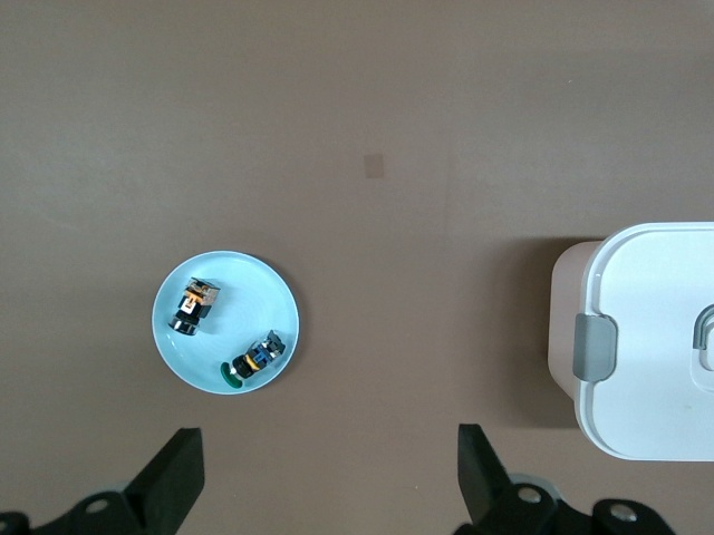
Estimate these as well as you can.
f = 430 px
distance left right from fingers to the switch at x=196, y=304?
188 mm to the left
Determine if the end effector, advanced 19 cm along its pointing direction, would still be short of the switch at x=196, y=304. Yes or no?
yes
